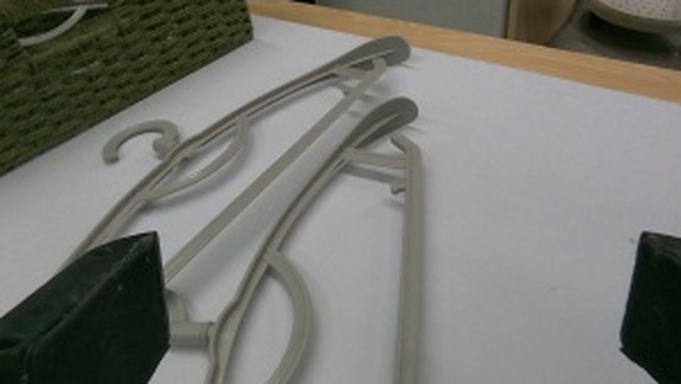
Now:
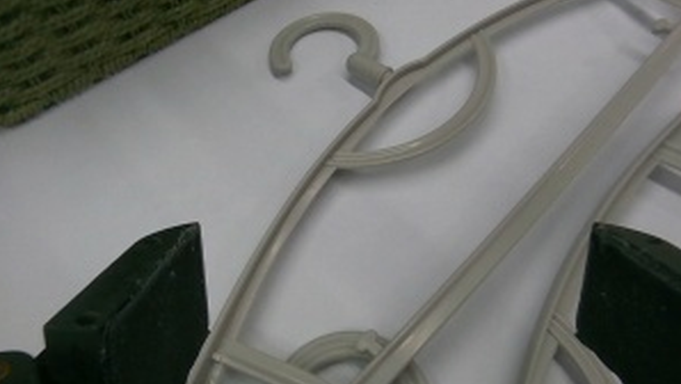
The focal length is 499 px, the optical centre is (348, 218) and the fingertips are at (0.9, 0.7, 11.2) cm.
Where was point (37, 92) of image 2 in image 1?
out of view
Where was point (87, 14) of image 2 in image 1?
out of view
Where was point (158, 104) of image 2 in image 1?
[19, 194]
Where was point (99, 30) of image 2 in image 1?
out of view
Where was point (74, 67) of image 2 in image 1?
out of view
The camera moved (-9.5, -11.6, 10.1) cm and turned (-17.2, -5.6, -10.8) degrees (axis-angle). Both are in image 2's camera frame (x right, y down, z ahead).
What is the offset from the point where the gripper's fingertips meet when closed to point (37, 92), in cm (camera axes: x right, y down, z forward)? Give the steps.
Same point in image 1: out of view, so can't triangulate
Depth ≈ 27.2 cm
Right of the camera ≈ -17.2 cm
Down from the camera ≈ -7.0 cm
Offset = (right, down, depth) - fingertips = (-17.2, -7.0, 27.2) - (0.9, 0.7, 11.2) = (-18.1, -7.7, 16.0) cm
If I closed now, would that point be between the fingertips? no
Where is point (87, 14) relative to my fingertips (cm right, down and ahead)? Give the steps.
Same point in image 1: out of view, so can't triangulate
Depth ≈ 26.3 cm
Right of the camera ≈ -13.9 cm
Down from the camera ≈ -10.9 cm
Offset = (right, down, depth) - fingertips = (-13.9, -10.9, 26.3) - (0.9, 0.7, 11.2) = (-14.8, -11.6, 15.1) cm
If I closed now, would that point be between the fingertips? no
